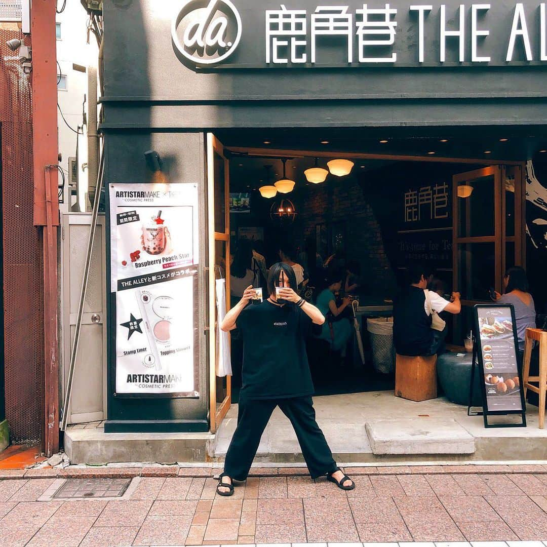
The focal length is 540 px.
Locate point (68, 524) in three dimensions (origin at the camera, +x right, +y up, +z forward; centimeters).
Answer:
(-151, -184, 396)

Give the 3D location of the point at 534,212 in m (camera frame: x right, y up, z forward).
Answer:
(3.74, 0.87, 7.77)

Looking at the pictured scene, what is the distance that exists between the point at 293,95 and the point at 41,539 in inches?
167

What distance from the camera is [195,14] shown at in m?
5.17

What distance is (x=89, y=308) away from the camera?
5625 mm

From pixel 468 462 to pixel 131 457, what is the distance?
3.12 metres

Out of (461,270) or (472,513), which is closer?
(472,513)

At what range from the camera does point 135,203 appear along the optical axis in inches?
204

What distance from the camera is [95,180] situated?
659 cm

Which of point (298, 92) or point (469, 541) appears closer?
point (469, 541)

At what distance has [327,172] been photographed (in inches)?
367

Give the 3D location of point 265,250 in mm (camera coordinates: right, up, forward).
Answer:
(-161, 443, 10406)

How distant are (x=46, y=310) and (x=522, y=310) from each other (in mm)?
5002

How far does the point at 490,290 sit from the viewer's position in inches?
289

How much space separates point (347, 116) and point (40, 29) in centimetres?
307

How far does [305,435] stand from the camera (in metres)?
4.44

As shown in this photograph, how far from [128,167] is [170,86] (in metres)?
0.87

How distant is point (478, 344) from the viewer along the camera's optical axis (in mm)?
5469

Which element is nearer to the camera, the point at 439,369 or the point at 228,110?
the point at 228,110

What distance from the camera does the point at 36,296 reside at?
5.59m

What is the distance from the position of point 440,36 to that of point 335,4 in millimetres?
1062

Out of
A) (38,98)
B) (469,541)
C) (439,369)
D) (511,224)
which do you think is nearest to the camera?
(469,541)

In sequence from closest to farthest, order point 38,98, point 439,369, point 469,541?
point 469,541
point 38,98
point 439,369
